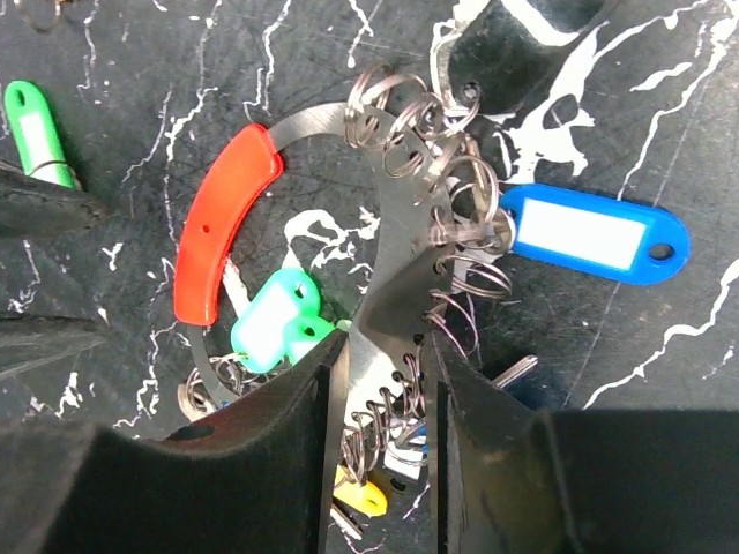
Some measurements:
### Say the depth of the blue tag near (594, 234). [m]
0.128 metres

### Does the single green tag near (35, 134) lie left or right of the jaws?
left

### Tell me the distance between the camera and the single green tag near (35, 134). [m]
0.185 metres

### Relative to my fingertips, how far to the side is the blue tag near (594, 234) in m?
right: 0.055 metres

